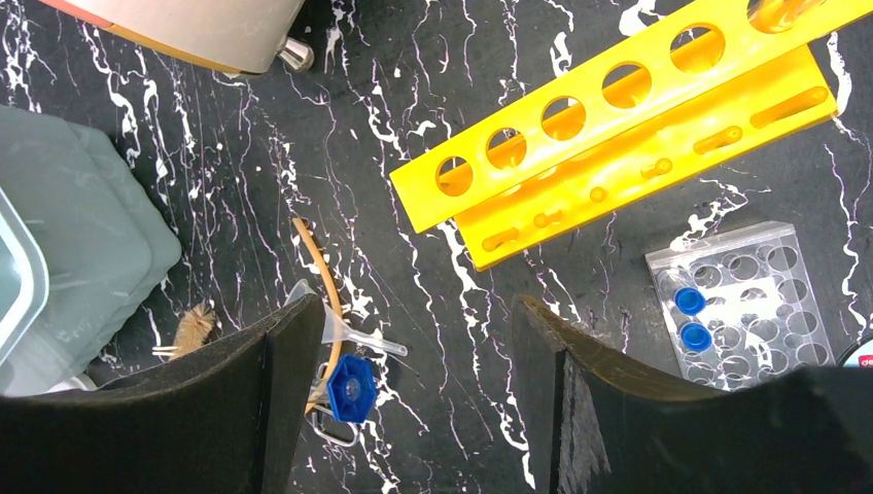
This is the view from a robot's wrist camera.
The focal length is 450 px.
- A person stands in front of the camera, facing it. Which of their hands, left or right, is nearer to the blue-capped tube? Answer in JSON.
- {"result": "left"}
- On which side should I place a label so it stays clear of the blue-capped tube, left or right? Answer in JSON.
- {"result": "left"}
